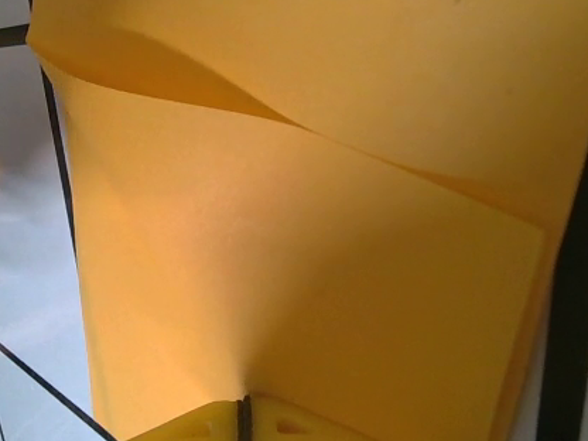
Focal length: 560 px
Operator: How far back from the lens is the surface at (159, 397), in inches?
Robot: ~5 inches
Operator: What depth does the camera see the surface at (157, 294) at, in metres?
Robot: ~0.10 metres
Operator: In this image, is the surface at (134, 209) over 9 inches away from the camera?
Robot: Nope
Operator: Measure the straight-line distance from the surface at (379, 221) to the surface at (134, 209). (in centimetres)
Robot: ~5 centimetres
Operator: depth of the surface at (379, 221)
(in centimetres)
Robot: ~7 centimetres
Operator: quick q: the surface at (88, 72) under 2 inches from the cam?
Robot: Nope
